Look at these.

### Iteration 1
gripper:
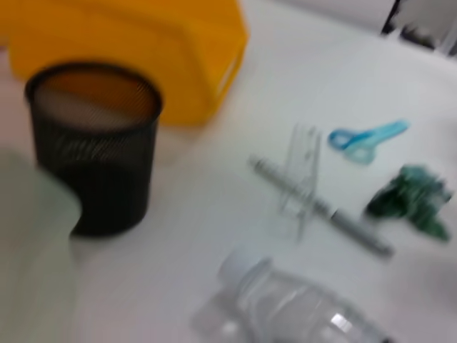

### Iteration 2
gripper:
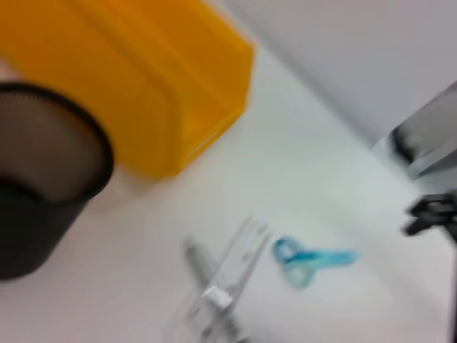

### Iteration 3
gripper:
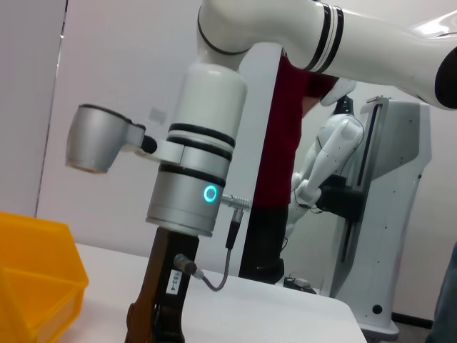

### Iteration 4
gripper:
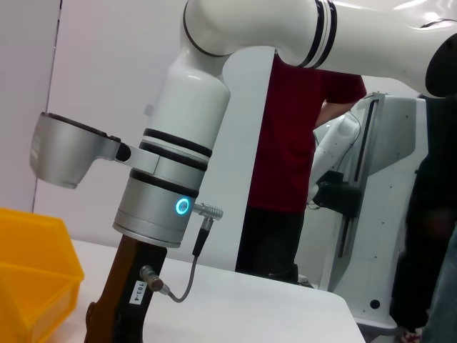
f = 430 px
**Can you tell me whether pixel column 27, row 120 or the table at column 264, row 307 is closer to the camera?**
the table at column 264, row 307

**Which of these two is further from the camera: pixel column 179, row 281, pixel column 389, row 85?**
pixel column 389, row 85

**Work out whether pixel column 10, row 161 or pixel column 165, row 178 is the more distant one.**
pixel column 10, row 161

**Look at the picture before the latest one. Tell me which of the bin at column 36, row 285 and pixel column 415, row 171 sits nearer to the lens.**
the bin at column 36, row 285

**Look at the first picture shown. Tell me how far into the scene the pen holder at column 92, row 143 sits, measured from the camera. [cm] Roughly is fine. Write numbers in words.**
twenty-six centimetres

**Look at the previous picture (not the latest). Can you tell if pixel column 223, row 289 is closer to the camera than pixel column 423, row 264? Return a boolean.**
true

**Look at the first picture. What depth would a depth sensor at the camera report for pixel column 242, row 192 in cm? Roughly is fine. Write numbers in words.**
thirty-eight centimetres

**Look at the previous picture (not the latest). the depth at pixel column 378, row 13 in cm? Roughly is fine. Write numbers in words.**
two hundred fifty-nine centimetres

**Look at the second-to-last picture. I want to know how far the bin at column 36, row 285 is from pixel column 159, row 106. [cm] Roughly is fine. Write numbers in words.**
forty-two centimetres

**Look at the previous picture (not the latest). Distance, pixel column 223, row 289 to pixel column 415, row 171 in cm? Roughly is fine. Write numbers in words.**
one hundred fifty centimetres

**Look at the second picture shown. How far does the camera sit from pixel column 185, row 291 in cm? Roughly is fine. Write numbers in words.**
thirty-five centimetres

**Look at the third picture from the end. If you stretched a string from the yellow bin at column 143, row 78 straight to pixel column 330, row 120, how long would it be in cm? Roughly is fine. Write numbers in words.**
forty-four centimetres

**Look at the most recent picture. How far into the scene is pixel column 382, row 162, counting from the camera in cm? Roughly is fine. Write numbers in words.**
one hundred ninety-six centimetres

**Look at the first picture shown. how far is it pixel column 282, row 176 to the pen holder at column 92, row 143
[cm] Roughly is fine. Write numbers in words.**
twenty centimetres

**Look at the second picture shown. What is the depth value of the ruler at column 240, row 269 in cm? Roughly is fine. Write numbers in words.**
thirty-nine centimetres

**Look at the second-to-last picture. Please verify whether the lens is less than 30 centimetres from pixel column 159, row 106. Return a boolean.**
false

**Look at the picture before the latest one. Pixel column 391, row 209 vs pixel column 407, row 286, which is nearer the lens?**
pixel column 391, row 209

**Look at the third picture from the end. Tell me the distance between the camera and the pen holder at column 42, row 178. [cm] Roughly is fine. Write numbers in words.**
thirty-one centimetres

